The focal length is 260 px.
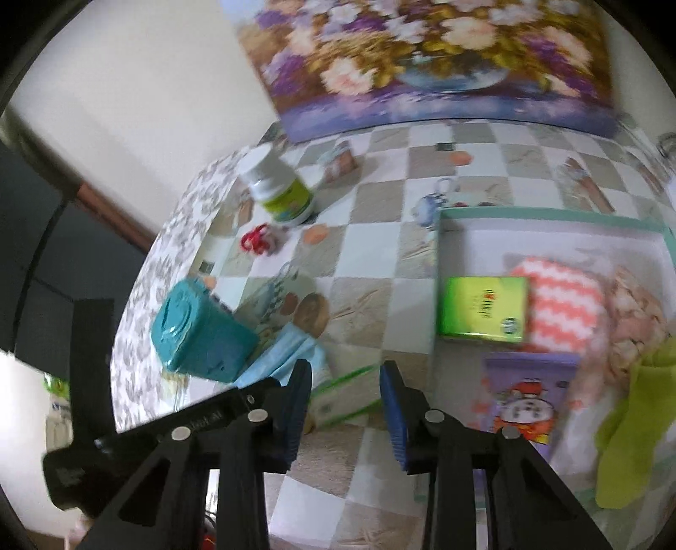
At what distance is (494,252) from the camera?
0.203 m

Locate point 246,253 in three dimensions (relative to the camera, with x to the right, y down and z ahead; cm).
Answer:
(-13.2, -6.2, 34.0)

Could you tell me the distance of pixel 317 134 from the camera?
0.402m

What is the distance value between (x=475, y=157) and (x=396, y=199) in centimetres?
12.2

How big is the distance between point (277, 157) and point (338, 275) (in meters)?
0.147

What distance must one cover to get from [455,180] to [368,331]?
0.197 meters

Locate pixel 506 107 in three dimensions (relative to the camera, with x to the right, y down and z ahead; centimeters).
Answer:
(24.5, -28.4, 24.8)

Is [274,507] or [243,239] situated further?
[243,239]

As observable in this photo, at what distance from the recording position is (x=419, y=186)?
27.1cm

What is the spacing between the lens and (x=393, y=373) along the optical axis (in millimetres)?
106

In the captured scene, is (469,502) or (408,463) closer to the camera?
(469,502)

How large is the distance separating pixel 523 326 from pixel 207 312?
0.241 metres

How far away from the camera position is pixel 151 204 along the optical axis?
907 millimetres

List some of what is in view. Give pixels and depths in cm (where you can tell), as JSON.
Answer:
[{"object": "flower painting", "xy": [427, 64]}, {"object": "bottle", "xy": [279, 191], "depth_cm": 26.8}]

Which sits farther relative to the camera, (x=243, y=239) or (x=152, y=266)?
(x=152, y=266)

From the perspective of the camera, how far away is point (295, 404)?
0.088 metres

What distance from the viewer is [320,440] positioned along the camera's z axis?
0.656 ft
